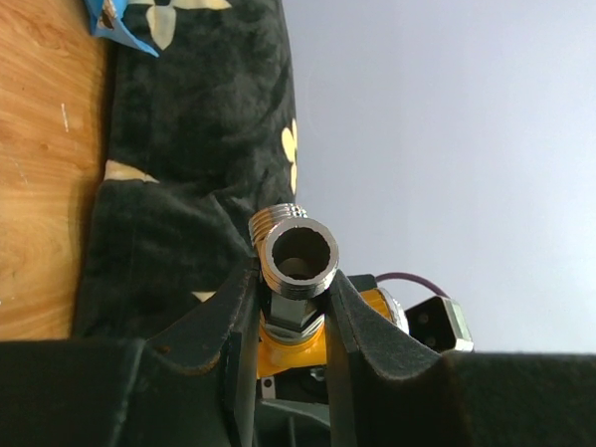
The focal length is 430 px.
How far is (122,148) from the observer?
0.47 meters

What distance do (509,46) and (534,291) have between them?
1.583ft

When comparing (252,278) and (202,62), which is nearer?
(252,278)

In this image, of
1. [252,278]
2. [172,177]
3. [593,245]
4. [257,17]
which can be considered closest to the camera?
[252,278]

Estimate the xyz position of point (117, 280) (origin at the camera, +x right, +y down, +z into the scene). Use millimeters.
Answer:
(-172, 54, 408)

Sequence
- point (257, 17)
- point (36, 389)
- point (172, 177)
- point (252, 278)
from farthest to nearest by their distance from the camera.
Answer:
point (257, 17) > point (172, 177) > point (252, 278) > point (36, 389)

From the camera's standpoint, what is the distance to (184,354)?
73 millimetres

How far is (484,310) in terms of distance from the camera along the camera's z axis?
2.754ft

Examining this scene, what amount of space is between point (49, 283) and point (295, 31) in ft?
2.23

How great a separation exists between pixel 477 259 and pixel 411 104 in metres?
0.33

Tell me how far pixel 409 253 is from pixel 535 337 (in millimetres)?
299

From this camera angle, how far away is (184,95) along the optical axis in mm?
483

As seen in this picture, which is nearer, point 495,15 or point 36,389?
point 36,389

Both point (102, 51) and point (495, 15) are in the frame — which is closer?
point (102, 51)

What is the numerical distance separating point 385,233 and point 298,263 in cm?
72.8

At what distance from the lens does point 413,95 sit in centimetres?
84.1

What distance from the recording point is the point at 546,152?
834mm

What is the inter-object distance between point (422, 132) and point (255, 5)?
1.422 feet

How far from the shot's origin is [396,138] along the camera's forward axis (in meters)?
0.84

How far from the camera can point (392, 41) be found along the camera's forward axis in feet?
2.76

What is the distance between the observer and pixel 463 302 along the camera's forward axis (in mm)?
841

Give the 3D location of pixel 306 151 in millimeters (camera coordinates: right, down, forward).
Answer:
(18, -141, 849)

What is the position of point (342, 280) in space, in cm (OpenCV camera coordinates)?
(1.3, 1.6, 12.4)
